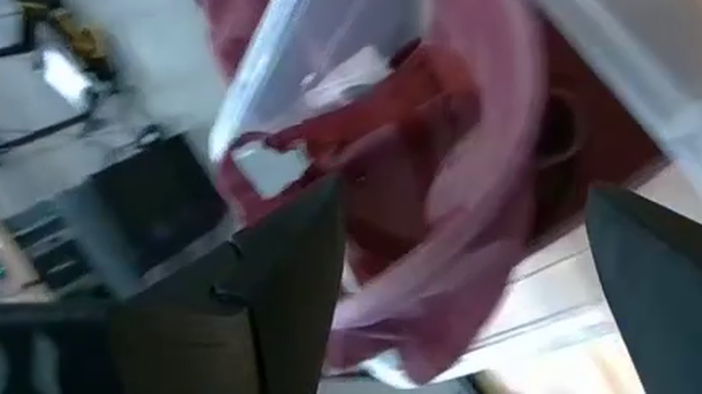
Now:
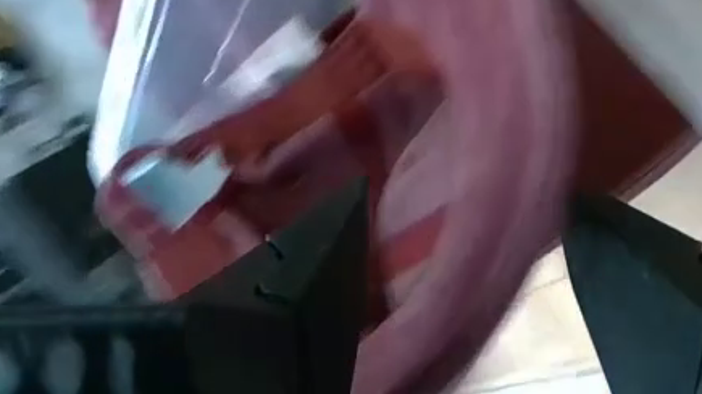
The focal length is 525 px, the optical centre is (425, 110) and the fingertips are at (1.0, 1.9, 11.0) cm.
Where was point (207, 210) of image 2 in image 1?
[292, 189]
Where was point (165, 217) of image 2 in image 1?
[260, 189]
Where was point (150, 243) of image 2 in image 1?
[245, 209]
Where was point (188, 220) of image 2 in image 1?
[277, 194]
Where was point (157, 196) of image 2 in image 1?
[256, 172]
